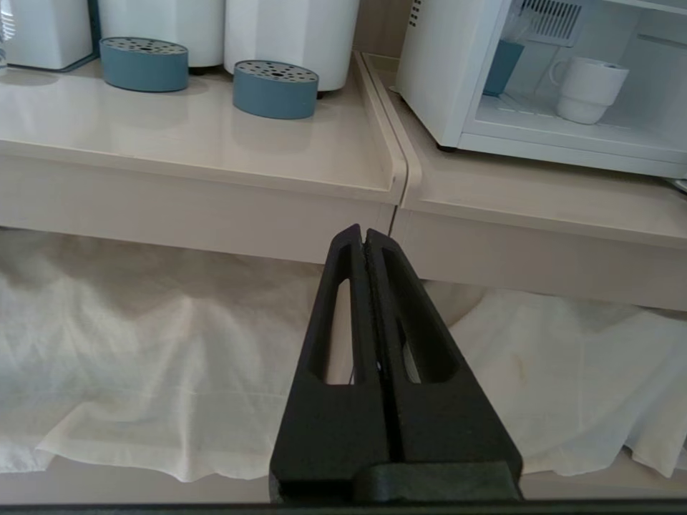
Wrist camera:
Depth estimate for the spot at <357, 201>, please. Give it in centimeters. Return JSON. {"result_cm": 49.8}
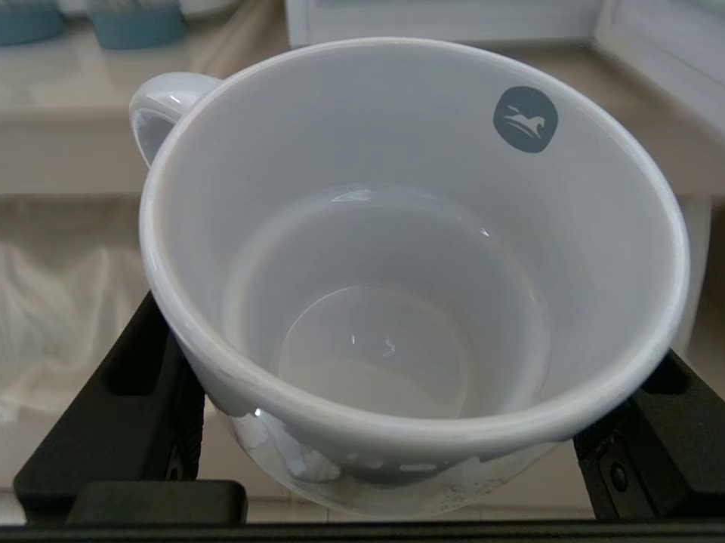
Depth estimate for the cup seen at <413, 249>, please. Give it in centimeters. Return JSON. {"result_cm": 14.3}
